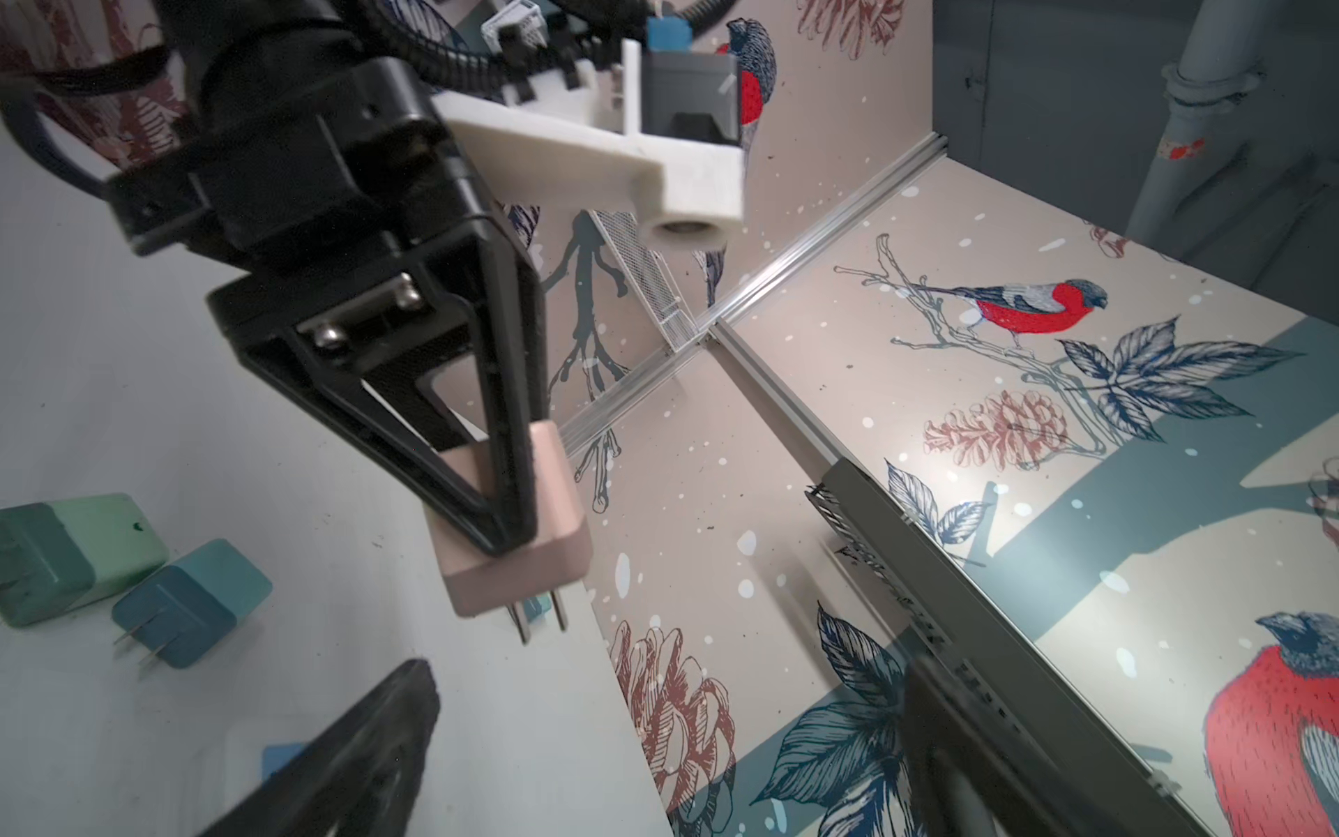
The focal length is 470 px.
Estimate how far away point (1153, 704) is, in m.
0.460
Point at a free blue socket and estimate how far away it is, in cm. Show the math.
Location: (202, 594)
Edges: (163, 568), (223, 636)
Size in the image = sqrt((223 - 163)^2 + (636 - 568)^2) = 91 px
Real size ≈ 4.1 cm
Depth = focal length * real size / size in the image = 470 * 4.1 / 91 = 21.2 cm
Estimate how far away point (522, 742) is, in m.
0.398
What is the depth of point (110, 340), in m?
0.298
